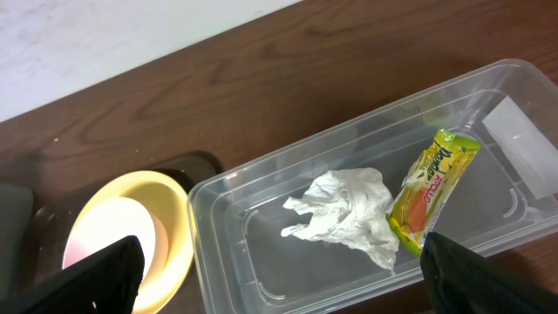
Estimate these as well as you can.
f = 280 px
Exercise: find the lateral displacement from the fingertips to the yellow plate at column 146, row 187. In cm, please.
left: 17.8 centimeters
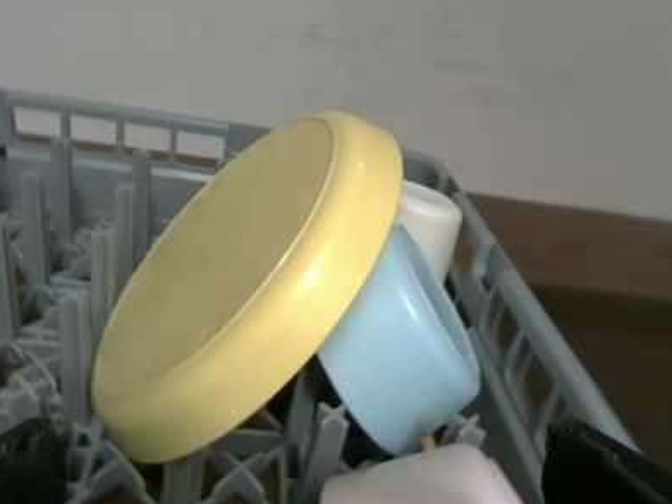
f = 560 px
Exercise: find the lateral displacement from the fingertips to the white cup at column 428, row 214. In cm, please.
right: 7.7 centimeters
